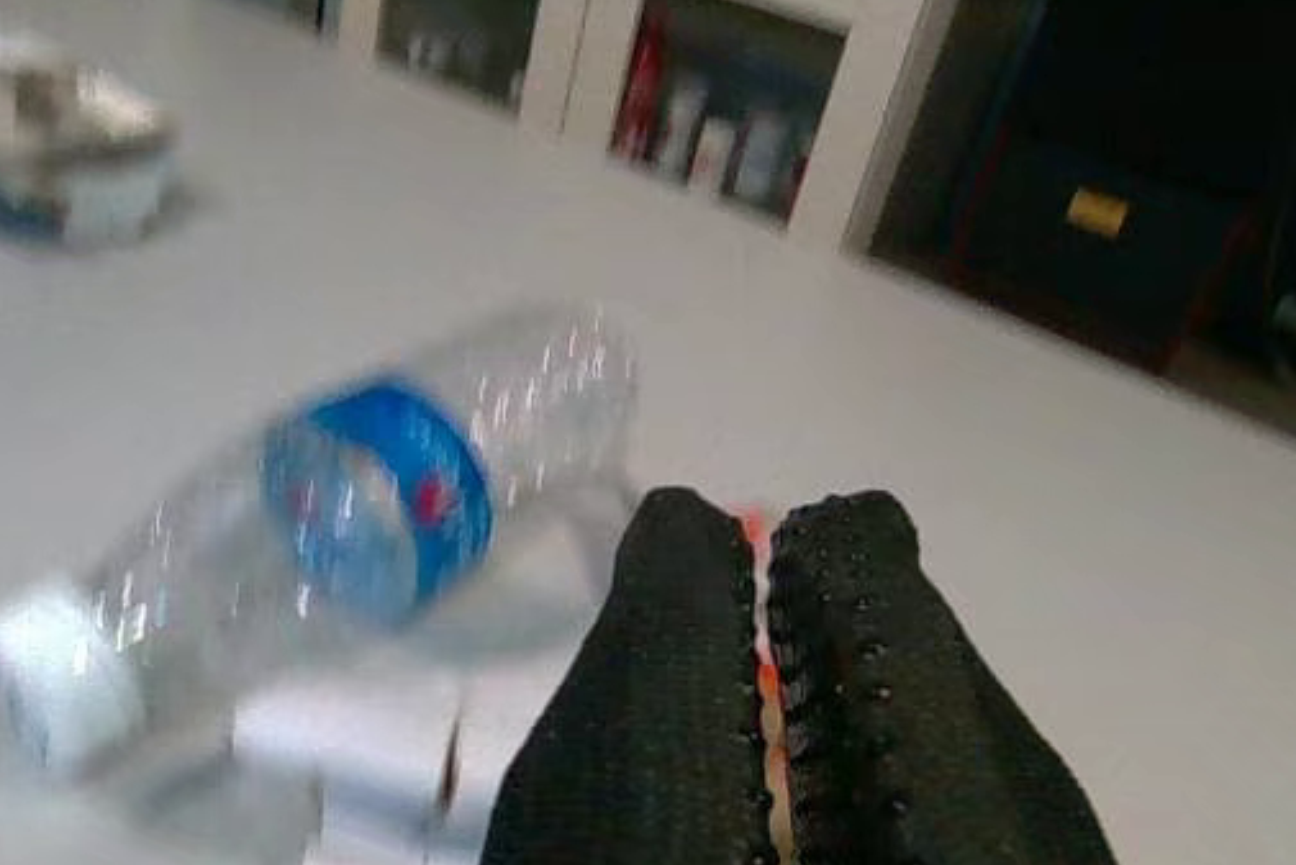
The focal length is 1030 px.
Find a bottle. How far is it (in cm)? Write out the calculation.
Location: (304, 548)
Edge pixels: (262, 428), (366, 637)
Size in pixels = sqrt((366 - 262)^2 + (637 - 428)^2) = 233 px
Physical size ≈ 4.9 cm
Depth = focal length * physical size / size in pixels = 1030 * 4.9 / 233 = 21.7 cm
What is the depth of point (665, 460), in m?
0.339
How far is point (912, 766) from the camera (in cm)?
6.2
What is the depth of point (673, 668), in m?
0.068
